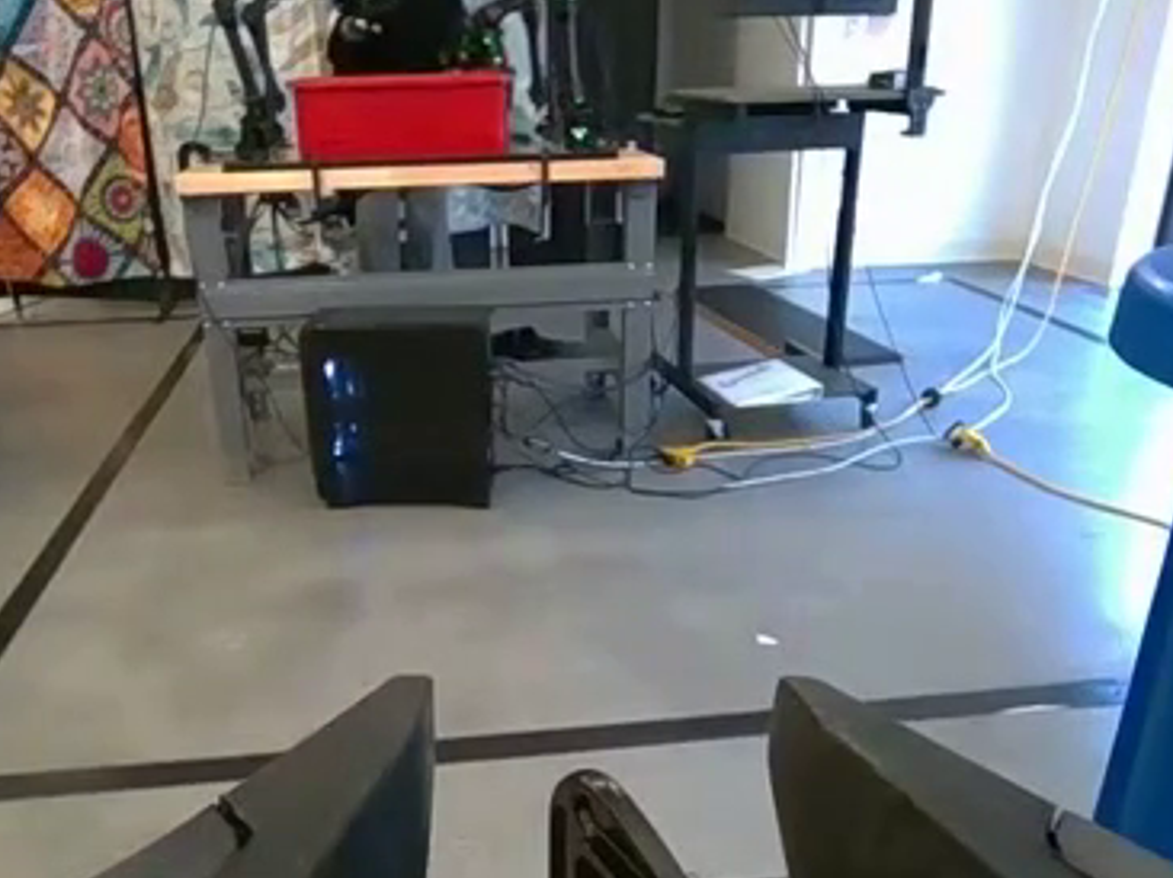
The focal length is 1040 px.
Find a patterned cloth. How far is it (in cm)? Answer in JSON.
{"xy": [36, 165], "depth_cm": 454.9}
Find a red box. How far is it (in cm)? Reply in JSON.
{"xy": [386, 116], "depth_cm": 256.2}
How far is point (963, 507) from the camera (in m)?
2.70
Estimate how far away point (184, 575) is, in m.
2.40
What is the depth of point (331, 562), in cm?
246.2
